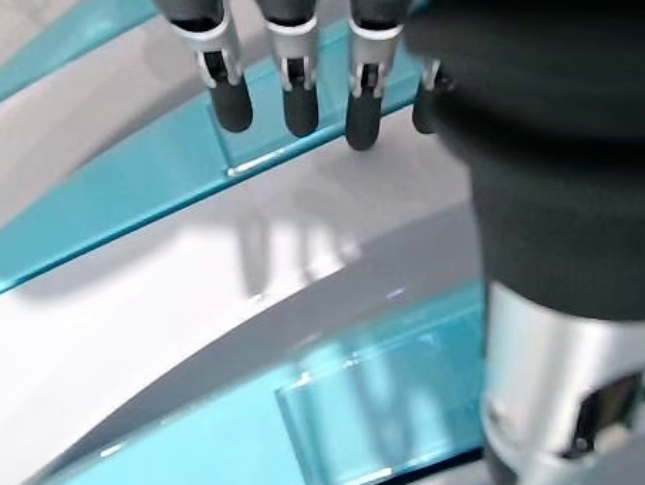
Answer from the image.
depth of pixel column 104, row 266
About 22.3 cm.
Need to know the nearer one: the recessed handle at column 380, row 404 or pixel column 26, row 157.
It looks like the recessed handle at column 380, row 404 is nearer.
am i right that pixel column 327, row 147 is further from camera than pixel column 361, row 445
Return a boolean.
true
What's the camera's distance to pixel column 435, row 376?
13.3 cm.
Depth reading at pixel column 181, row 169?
Maybe 22.7 cm.
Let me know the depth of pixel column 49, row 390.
20.7 cm or so.
